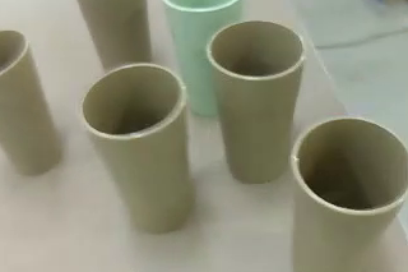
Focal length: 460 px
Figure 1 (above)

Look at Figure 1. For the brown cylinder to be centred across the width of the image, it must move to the right.
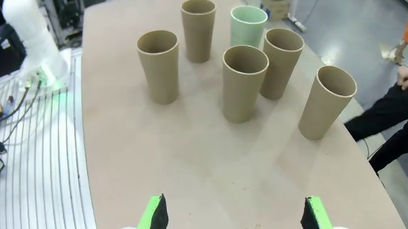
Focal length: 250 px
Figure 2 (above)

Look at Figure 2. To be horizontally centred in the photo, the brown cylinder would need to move left.
